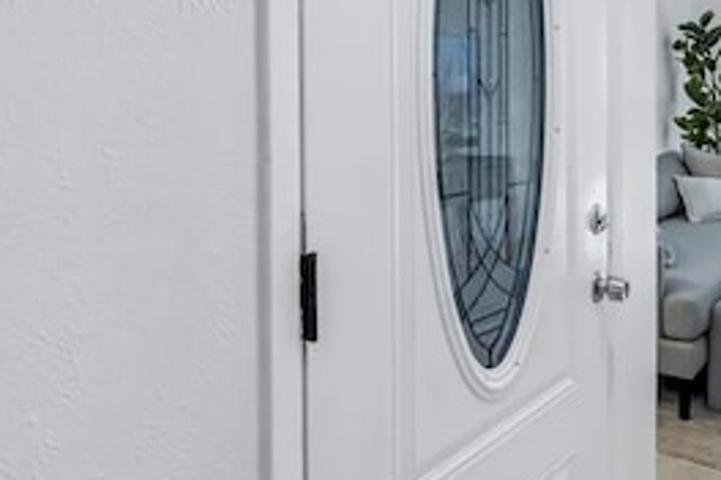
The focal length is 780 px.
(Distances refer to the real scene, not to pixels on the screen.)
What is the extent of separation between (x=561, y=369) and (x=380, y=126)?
2.34ft

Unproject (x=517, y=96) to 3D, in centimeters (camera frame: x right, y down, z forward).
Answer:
(28, -26, 133)

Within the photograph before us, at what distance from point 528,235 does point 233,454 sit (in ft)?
2.32

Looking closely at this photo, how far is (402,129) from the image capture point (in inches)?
42.0

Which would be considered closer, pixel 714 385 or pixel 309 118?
pixel 309 118

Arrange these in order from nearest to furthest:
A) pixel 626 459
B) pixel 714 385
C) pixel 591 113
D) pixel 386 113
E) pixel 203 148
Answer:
1. pixel 203 148
2. pixel 386 113
3. pixel 591 113
4. pixel 626 459
5. pixel 714 385

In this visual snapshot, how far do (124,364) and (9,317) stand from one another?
124mm

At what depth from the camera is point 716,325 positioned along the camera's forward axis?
3172 mm

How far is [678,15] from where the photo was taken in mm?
5913

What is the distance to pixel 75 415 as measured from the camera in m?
0.73

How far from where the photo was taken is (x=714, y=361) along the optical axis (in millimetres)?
3199

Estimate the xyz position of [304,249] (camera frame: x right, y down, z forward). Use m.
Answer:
(-0.06, 0.01, 0.93)

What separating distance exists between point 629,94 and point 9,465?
1468mm

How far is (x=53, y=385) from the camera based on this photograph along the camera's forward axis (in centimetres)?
72

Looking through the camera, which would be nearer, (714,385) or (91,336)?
(91,336)

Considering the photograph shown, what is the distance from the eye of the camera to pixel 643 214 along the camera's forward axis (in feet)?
6.04

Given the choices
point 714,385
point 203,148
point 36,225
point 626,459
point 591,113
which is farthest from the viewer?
point 714,385

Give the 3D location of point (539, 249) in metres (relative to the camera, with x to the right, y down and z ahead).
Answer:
(0.33, 0.01, 1.41)

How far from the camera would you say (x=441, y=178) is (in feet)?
3.82

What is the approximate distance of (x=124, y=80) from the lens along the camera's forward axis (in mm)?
726

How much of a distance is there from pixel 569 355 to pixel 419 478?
1.65 ft

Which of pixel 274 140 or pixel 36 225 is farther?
pixel 274 140

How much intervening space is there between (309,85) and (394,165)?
200mm
